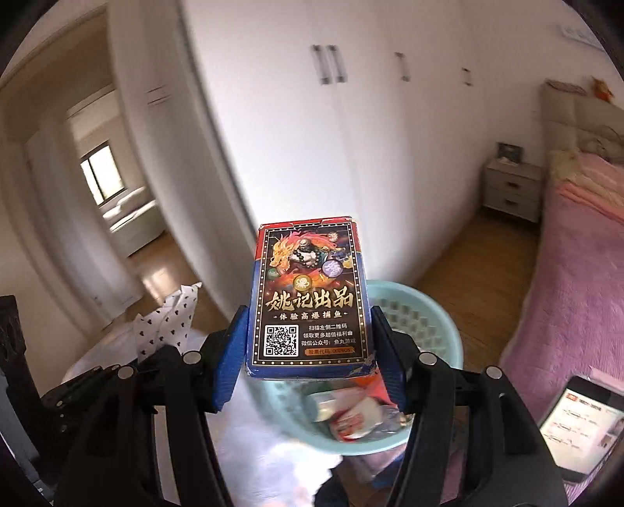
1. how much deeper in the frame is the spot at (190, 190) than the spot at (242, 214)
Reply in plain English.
Along the optical axis, the spot at (190, 190) is offset behind the spot at (242, 214) by 37.9cm.
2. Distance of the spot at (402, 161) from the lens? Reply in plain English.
As far as I can tell, the spot at (402, 161) is 83.0cm from the camera.
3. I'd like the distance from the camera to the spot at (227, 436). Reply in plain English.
As far as I can tell, the spot at (227, 436) is 20.5cm from the camera.
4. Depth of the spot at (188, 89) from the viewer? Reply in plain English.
The camera is separated from the spot at (188, 89) by 39.2cm.
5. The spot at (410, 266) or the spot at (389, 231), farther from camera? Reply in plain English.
From the camera's viewpoint, the farther of the spot at (410, 266) and the spot at (389, 231) is the spot at (410, 266).
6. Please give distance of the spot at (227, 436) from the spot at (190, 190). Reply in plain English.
The estimated distance from the spot at (190, 190) to the spot at (227, 436) is 97.8cm.
